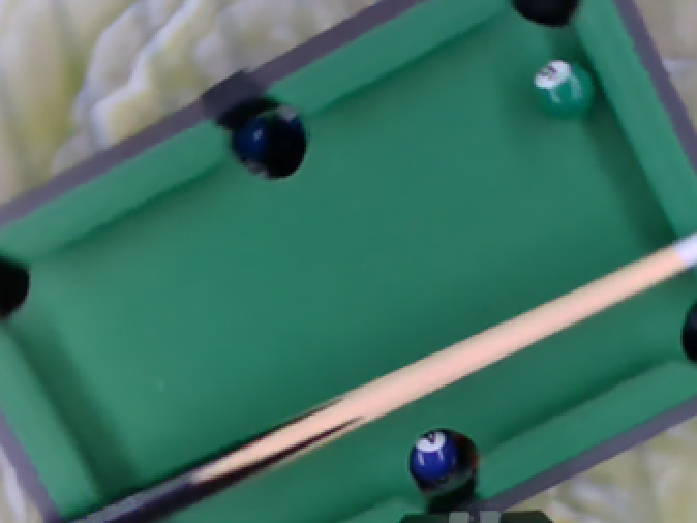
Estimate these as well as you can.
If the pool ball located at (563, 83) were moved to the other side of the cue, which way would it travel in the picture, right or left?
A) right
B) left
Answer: B
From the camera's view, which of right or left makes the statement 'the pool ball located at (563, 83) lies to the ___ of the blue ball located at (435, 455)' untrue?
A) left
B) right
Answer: A
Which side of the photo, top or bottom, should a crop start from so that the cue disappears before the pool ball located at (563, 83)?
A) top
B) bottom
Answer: B
